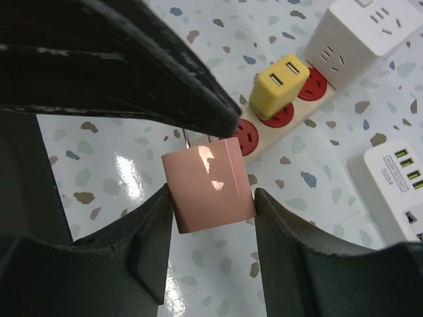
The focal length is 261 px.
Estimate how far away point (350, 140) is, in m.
0.27
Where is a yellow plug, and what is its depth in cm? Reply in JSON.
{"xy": [284, 82], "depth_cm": 20.0}
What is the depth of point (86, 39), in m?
0.06
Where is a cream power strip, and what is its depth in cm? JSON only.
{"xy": [264, 128], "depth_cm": 24.2}
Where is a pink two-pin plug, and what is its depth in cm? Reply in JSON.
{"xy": [210, 185], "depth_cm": 12.7}
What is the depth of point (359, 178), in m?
0.25
